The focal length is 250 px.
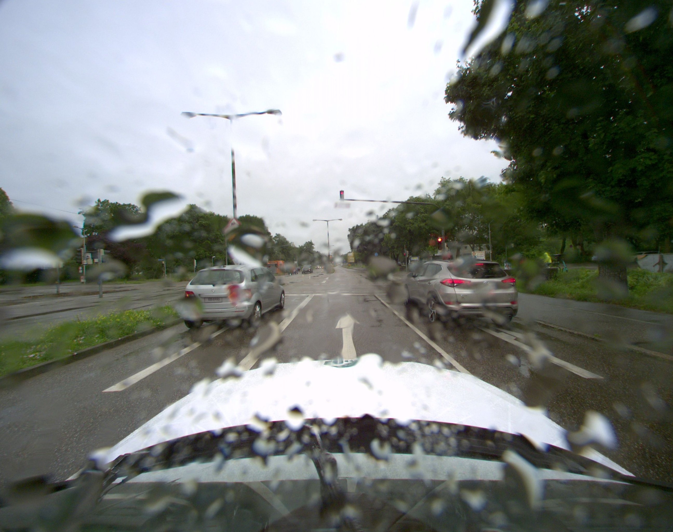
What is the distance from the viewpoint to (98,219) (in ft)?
201

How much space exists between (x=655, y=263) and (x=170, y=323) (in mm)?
22964

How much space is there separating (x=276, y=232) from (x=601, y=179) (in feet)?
44.9

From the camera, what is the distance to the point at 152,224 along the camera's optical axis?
6912cm

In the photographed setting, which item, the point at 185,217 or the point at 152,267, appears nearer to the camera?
the point at 152,267

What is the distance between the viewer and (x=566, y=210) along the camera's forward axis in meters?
8.71

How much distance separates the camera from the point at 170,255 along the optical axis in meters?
57.1

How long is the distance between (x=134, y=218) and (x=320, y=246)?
55644 millimetres

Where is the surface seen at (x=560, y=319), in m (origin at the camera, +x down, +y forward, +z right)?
(1.35, 6.32, 5.52)

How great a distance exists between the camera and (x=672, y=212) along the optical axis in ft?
21.1

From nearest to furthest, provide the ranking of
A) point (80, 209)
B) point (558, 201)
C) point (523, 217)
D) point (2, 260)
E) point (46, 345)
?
point (46, 345) < point (558, 201) < point (523, 217) < point (2, 260) < point (80, 209)

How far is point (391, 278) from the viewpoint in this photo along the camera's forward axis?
24826 mm

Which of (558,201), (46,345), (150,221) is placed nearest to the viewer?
(46,345)

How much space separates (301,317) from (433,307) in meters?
3.65

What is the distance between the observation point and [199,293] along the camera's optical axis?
602 cm

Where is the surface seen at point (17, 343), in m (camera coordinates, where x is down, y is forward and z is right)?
(1.44, 4.66, -5.99)

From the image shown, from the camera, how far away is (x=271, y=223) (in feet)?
47.8

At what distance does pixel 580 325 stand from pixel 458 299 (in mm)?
2836

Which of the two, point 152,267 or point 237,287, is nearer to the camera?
point 237,287

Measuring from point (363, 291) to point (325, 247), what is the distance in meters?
33.4

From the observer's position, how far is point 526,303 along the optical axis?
5.49 m

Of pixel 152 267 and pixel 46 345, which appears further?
pixel 152 267

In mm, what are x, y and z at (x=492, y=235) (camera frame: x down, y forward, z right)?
(-4973, 44477, 26818)
